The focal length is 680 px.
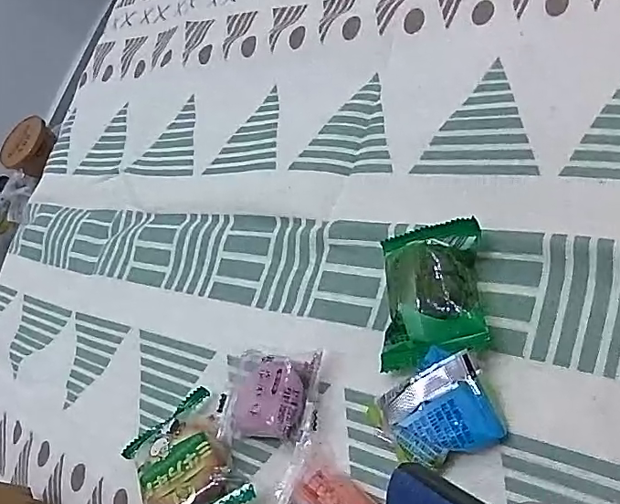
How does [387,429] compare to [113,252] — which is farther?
[113,252]

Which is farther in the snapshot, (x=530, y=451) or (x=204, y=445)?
(x=204, y=445)

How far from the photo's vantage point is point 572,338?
10.24 inches

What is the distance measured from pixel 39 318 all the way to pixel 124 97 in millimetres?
206

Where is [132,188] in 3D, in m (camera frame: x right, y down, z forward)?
(-0.131, -0.048, 0.498)

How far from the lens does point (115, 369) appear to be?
1.415ft

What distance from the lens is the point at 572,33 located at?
0.321 meters

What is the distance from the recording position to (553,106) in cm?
31.1

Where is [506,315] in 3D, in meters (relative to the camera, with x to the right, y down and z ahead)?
(0.085, 0.026, 0.283)

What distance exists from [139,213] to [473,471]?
12.59 inches

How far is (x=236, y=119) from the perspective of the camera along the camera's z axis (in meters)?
0.468

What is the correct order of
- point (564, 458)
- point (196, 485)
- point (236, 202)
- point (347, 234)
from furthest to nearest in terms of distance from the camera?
point (236, 202) > point (347, 234) > point (196, 485) > point (564, 458)

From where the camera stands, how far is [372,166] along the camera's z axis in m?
0.368

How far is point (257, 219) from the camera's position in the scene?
0.408m

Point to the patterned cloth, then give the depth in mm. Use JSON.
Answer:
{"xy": [560, 267], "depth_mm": 275}

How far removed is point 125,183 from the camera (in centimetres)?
50.8

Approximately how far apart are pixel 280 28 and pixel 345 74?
0.291ft

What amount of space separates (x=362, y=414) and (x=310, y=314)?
0.221 feet
